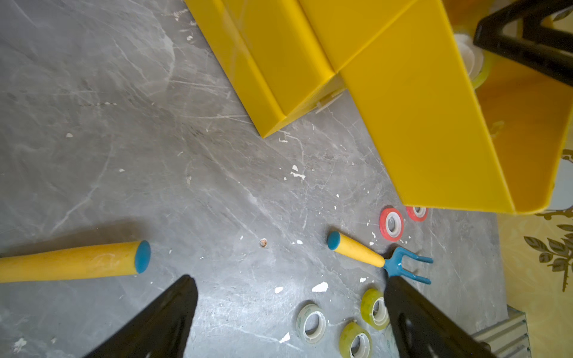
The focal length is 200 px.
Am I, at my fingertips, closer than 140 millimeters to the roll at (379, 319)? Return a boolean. false
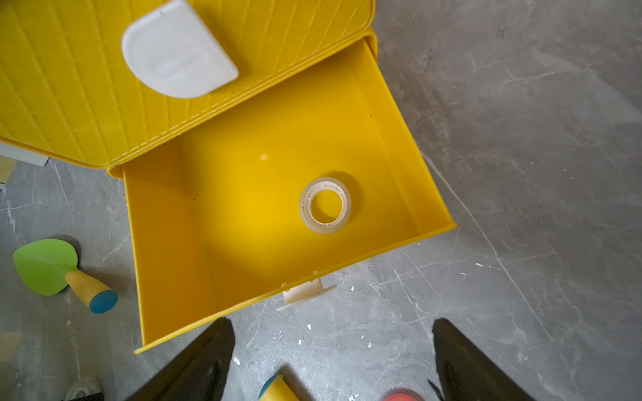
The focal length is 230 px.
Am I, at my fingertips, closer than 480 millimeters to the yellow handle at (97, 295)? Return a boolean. true
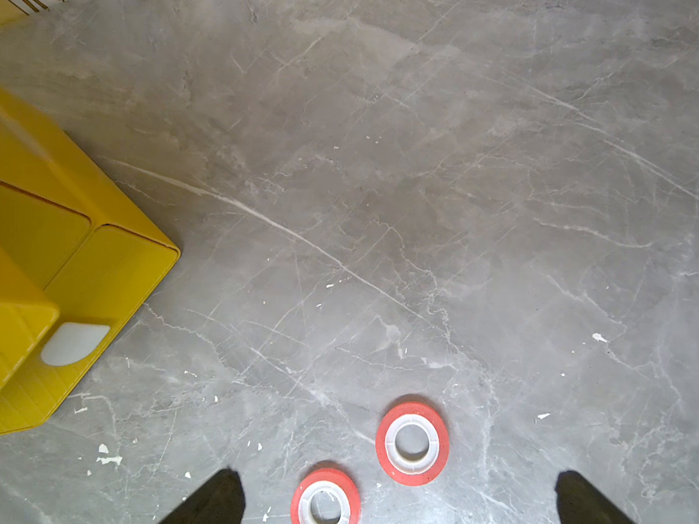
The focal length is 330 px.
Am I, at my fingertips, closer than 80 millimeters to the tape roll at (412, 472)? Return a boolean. false
